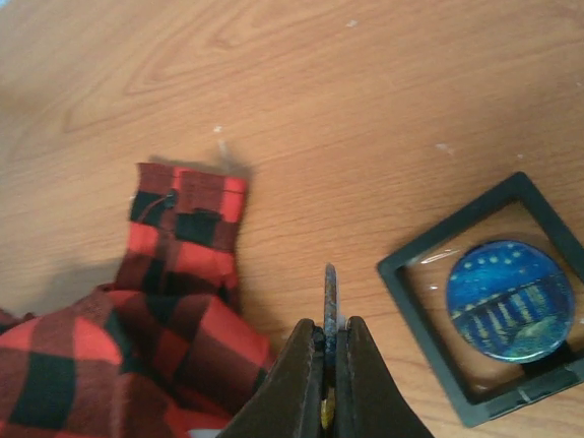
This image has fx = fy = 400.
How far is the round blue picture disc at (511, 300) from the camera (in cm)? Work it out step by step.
Actual size ≈ 4.2 cm
Opposite edges: (469, 343), (552, 260)
Size in pixels = sqrt((552 - 469)^2 + (343 - 260)^2) = 117 px
Depth = focal length * actual size / size in pixels = 400 * 4.2 / 117 = 14.4 cm
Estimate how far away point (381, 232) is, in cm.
17.9
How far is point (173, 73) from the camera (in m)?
0.279
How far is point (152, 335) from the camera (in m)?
0.212
